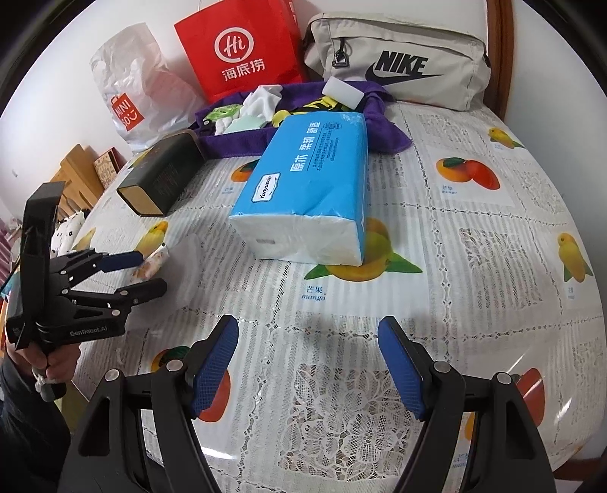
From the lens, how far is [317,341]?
14.9 cm

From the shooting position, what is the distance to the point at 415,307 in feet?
0.487

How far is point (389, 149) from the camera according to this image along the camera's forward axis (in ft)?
0.791

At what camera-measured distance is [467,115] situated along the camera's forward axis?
294mm

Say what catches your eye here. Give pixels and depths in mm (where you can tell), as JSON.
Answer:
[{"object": "purple cloth tray", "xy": [235, 140], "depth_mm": 278}, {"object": "packet", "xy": [152, 262], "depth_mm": 204}, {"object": "grey Nike bag", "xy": [398, 65]}, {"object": "large blue tissue pack", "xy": [311, 190], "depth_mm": 146}]

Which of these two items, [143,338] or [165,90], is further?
[165,90]

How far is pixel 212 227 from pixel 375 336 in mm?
190

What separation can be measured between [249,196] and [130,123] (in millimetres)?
509

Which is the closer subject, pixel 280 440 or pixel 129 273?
pixel 280 440

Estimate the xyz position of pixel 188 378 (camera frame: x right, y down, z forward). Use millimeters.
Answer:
(-42, 42, 66)

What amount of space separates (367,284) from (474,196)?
0.156 meters

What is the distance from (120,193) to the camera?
0.240m

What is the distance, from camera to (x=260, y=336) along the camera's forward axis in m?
0.159

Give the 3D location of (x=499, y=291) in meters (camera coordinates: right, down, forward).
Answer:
(0.150, 0.027, 0.137)

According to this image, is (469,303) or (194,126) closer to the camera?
(469,303)

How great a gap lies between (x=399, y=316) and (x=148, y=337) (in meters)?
0.216

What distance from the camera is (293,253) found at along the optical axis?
177mm

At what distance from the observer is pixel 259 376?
0.143m
